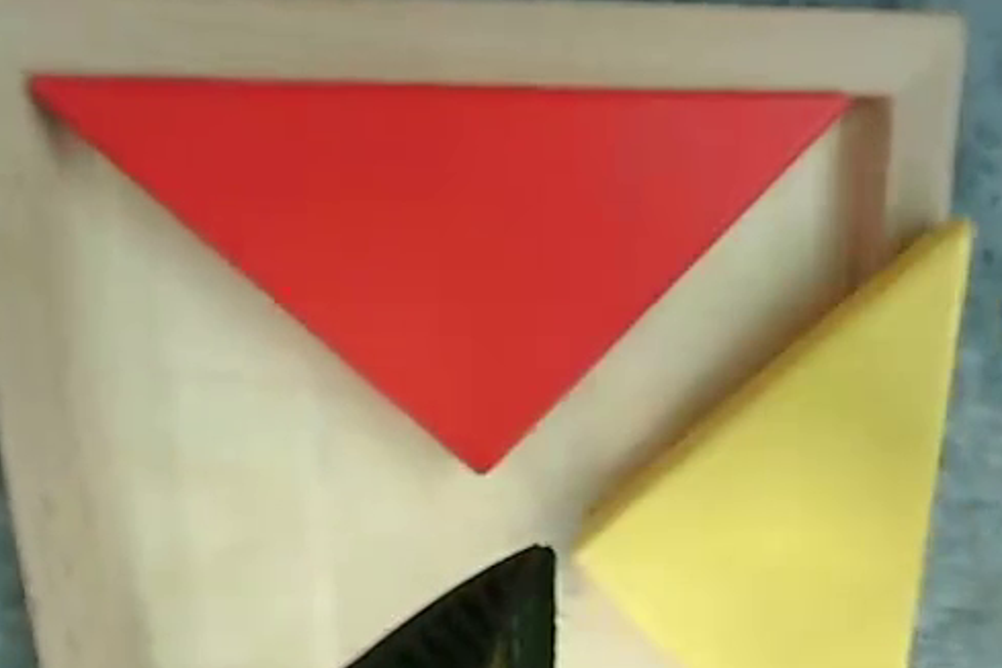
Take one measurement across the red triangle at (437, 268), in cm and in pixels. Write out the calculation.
Actual size ≈ 4.4 cm
Endpoints: (434, 436), (441, 86)
Apparent size = √((441 - 434)² + (436 - 86)²) = 350 px
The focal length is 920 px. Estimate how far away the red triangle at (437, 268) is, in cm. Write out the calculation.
Depth = focal length × actual size / apparent size = 920 × 4.4 / 350 = 11.6 cm
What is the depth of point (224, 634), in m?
0.133
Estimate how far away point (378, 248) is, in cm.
11.4
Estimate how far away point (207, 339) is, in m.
0.122
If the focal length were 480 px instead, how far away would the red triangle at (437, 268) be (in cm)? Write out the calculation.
Depth = focal length × actual size / apparent size = 480 × 4.4 / 350 = 6.0 cm
